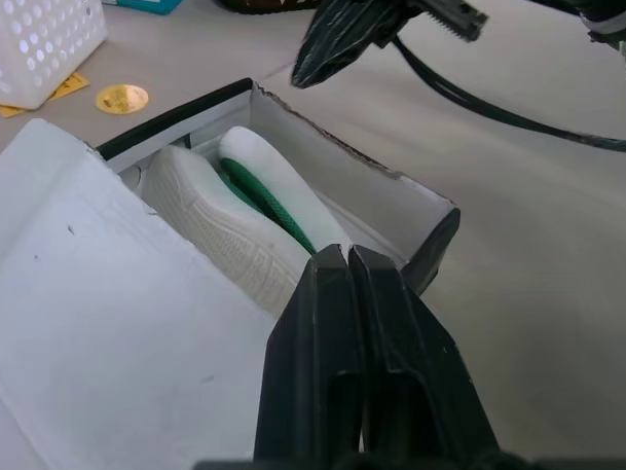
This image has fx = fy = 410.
Of the spot at (439,364) and the spot at (398,160), the more remote from the camera is the spot at (398,160).
In the depth comparison of the spot at (195,153) and the spot at (264,230), the closer one is the spot at (264,230).
Out of the spot at (169,174) and the spot at (367,324), the one further from the camera is the spot at (169,174).
Along the camera's viewing axis, the spot at (213,204) is 19.3 centimetres out.
The vector from the spot at (398,160) to the spot at (367,324) has a length of 24.4 centimetres.
The vector from the spot at (213,204) to the spot at (195,153) has a length of 4.4 centimetres.
